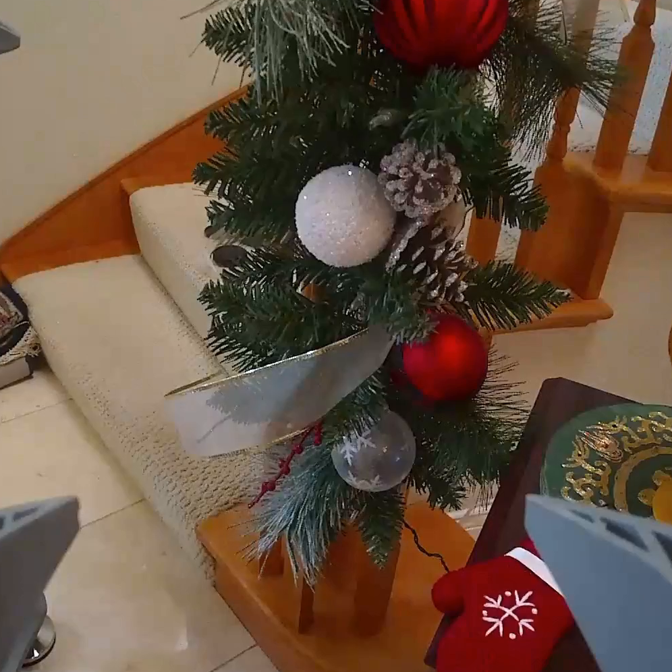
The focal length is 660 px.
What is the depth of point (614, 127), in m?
0.919
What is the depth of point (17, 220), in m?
1.759
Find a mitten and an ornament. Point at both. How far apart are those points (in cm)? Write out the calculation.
Mitten: pixel (509, 607), depth ~ 35.0 cm
Ornament: pixel (342, 202), depth ~ 42.3 cm
Gap in the image plane ~ 25.1 cm
Depth gap = 42.3 - 35.0 = 7.3 cm
Total distance = sqrt(gap in the image plane**2 + depth gap**2) = sqrt(25.1**2 + 7.3**2) = 26.1 cm
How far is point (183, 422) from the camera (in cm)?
56.9
